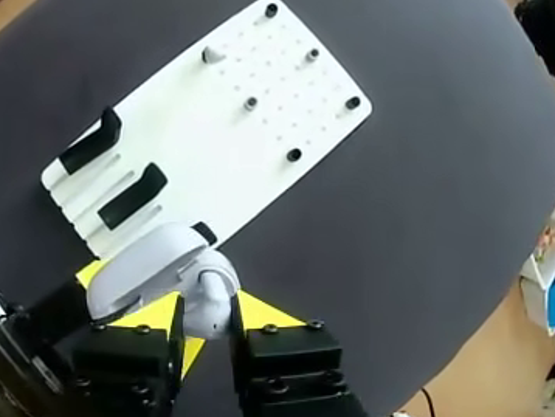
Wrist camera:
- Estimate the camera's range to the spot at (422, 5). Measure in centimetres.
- Approx. 32.9 cm.
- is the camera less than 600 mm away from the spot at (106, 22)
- Yes.
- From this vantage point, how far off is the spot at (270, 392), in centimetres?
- Approx. 7.2 cm.
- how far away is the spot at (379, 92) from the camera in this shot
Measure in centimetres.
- Approx. 31.9 cm.
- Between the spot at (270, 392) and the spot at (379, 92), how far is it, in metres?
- Approx. 0.316 m.
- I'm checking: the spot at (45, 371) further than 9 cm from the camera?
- Yes.
